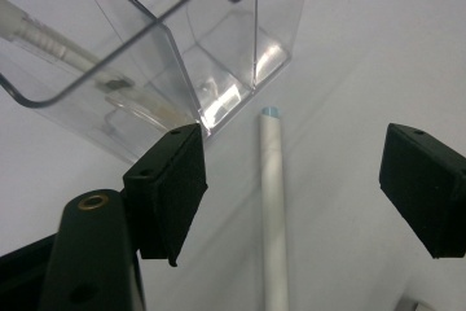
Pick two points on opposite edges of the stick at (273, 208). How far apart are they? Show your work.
Physical span ≈ 1.3 cm
Opposite edges: (262, 209), (284, 208)
Span in the image = √((284 - 262)² + (209 - 208)²) = 22 px
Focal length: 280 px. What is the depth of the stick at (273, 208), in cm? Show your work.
Distance from the camera = focal length · physical span / span in the image = 280 · 1.3 / 22 = 16.5 cm
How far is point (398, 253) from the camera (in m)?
0.168
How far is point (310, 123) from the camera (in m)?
0.188
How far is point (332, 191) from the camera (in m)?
0.176
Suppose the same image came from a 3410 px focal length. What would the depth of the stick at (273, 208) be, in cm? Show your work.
Distance from the camera = focal length · physical span / span in the image = 3410 · 1.3 / 22 = 201.5 cm
